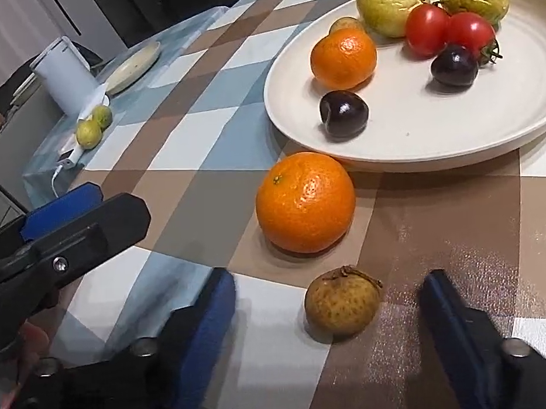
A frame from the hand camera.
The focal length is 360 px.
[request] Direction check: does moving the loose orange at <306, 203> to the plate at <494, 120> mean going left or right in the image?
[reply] right
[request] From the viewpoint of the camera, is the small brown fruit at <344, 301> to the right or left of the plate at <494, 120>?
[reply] left
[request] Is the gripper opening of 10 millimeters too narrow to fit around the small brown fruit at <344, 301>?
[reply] yes
